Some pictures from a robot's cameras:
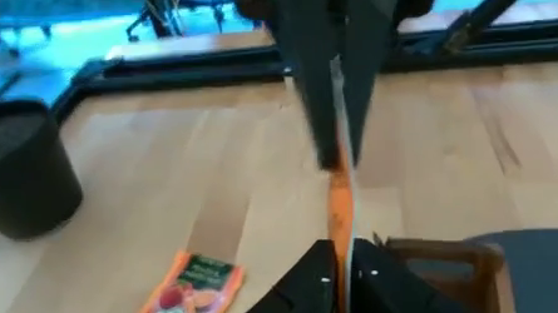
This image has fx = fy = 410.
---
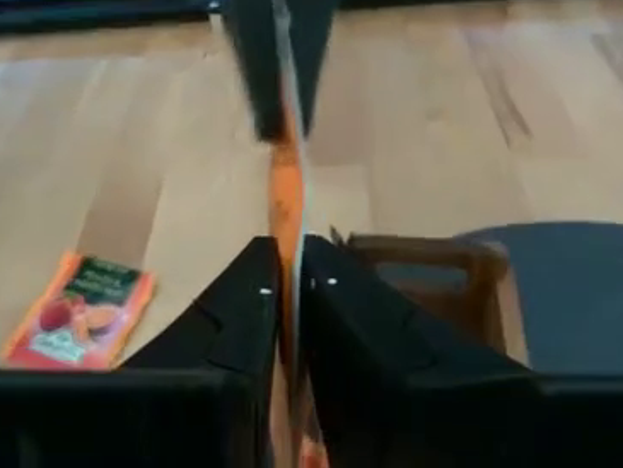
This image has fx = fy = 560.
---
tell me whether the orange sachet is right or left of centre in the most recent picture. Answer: left
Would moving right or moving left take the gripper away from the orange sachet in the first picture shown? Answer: right
